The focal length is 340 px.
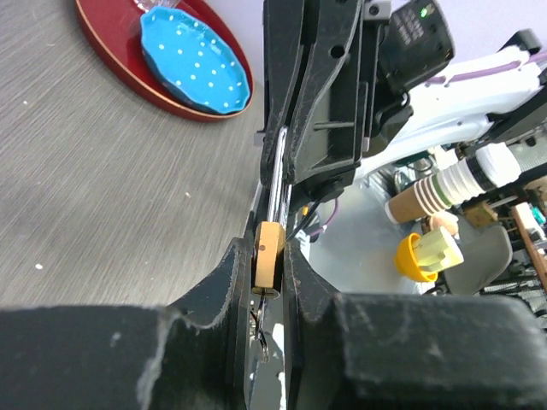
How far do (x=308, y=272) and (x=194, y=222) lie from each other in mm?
340

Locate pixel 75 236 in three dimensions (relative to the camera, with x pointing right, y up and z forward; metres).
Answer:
(-0.190, -0.028, 0.319)

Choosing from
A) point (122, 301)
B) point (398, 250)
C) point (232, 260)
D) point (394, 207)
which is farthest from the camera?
point (394, 207)

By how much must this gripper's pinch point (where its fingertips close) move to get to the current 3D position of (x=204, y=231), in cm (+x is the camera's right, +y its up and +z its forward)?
(-8.6, -1.4, 27.9)

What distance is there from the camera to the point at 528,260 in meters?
2.895

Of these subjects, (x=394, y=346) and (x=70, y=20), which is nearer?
(x=394, y=346)

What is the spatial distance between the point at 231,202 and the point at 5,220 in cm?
26.2

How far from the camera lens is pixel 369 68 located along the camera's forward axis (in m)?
0.210

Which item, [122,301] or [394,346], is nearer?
[394,346]

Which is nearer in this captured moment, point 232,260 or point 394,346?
point 394,346

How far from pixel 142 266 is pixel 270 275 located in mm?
266

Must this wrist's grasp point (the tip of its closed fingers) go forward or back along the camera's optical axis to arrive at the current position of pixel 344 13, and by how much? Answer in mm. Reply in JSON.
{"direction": "forward", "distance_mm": 26}

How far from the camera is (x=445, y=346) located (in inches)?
1.26

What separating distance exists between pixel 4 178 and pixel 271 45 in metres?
0.274

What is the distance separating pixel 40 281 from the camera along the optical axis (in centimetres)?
28.4

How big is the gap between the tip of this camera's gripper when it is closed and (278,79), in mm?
89

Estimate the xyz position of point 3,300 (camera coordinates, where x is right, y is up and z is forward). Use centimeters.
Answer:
(-21.3, -7.4, 26.2)

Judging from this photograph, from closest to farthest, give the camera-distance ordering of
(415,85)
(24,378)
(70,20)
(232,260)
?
(24,378), (232,260), (415,85), (70,20)

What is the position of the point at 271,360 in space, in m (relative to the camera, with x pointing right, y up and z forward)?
(-0.004, -0.190, 0.411)

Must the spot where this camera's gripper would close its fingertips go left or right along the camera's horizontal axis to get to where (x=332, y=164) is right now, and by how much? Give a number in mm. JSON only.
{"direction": "right", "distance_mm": 40}

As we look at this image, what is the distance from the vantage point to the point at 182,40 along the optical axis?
1.775 feet

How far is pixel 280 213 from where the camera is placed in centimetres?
15.2

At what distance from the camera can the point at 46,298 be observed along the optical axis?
0.282m

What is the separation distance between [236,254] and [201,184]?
35.0 centimetres

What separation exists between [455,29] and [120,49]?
56.7cm

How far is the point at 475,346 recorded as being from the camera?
3.2cm

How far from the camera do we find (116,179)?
373 millimetres
